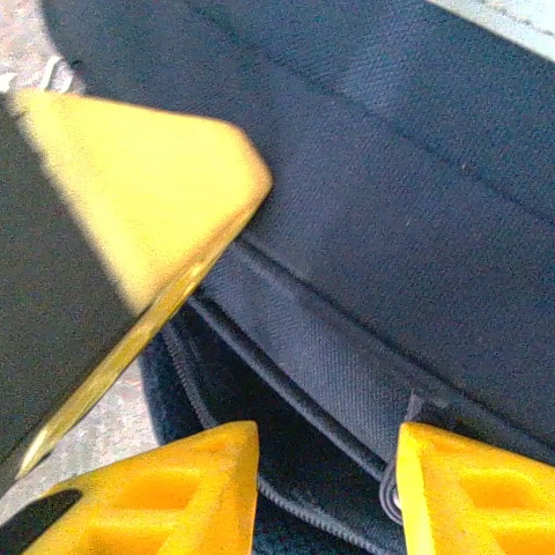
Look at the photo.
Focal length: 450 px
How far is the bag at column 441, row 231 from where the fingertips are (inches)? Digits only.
1.9
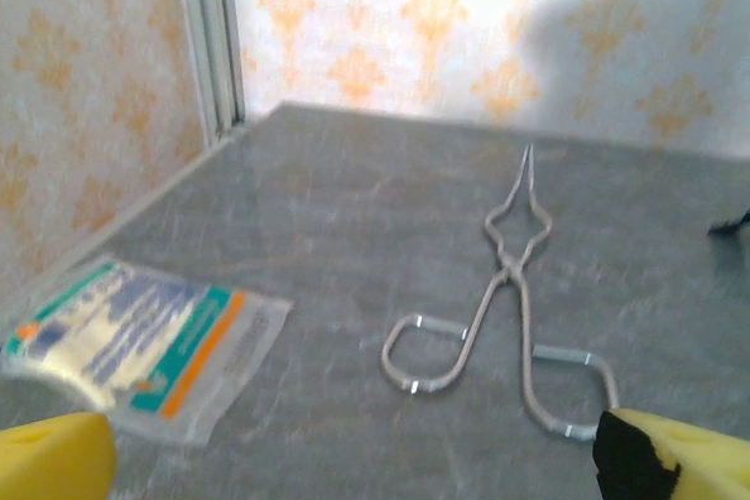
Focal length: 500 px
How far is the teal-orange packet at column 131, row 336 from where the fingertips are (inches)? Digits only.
7.3
